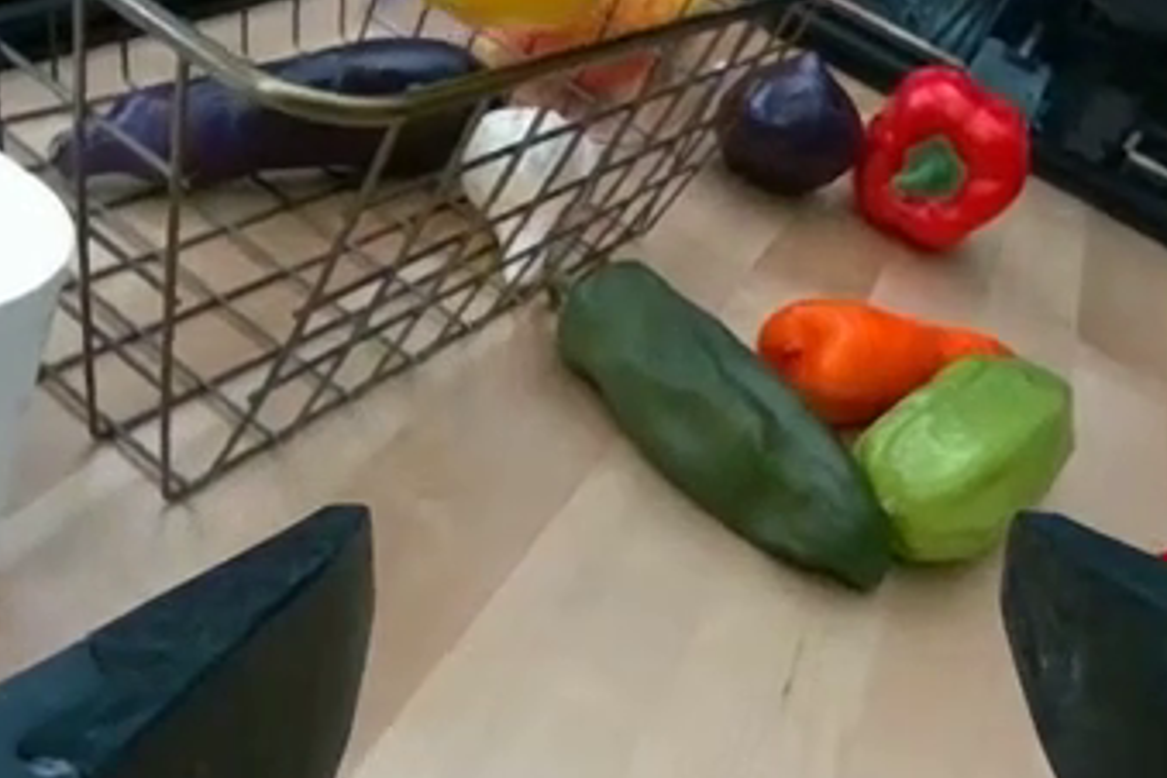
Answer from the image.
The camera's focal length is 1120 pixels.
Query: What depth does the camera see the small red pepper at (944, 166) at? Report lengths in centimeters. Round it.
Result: 50 cm
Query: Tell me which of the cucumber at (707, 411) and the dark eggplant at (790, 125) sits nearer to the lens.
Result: The cucumber
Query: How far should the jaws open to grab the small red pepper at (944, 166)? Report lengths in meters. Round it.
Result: 0.07 m
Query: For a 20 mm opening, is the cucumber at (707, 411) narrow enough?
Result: No
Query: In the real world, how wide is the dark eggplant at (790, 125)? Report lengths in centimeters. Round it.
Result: 6 cm
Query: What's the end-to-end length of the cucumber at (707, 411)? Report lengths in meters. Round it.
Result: 0.13 m
